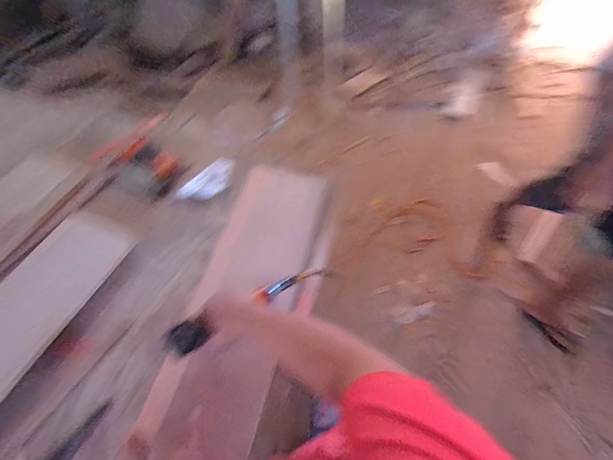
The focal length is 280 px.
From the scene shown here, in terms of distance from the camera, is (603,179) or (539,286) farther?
(539,286)

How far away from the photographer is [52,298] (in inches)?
27.21

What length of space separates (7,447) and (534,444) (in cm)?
180.4

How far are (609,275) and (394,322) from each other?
3.132ft

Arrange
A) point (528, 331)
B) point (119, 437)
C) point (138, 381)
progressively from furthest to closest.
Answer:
point (528, 331)
point (138, 381)
point (119, 437)

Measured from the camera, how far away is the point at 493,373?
4.347 feet

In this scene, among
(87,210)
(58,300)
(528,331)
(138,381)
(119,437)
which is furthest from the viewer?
(528,331)

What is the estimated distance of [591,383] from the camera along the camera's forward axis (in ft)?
3.984

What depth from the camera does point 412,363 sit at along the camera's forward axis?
1419 mm

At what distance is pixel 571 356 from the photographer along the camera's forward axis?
4.142 ft

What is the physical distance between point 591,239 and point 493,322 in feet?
1.905

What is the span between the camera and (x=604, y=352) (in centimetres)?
122.3

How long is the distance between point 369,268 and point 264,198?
3.351ft

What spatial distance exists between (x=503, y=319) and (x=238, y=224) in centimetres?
143.1

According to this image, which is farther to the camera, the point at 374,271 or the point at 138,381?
the point at 374,271

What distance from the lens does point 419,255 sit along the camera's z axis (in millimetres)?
1641

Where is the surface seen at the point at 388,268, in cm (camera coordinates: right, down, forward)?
(48.5, 22.6, 163.0)

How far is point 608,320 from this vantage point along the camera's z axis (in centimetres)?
123.7

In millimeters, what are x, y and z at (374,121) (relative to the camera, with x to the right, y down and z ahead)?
(590, -934, 2389)

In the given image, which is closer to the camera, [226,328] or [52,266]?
[226,328]

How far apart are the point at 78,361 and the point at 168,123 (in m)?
2.078

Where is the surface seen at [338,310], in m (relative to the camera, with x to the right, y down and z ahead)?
(0.182, 0.461, 1.593)

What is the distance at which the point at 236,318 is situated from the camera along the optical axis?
64.1cm
